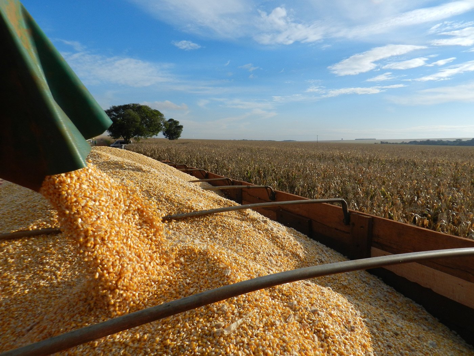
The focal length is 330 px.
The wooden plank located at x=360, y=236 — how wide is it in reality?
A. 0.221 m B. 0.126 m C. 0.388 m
B. 0.126 m
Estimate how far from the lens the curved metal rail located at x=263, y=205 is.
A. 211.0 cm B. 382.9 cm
A. 211.0 cm
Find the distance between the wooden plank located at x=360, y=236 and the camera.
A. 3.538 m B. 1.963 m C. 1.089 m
B. 1.963 m
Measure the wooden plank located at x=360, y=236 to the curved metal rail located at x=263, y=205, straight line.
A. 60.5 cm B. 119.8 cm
A. 60.5 cm
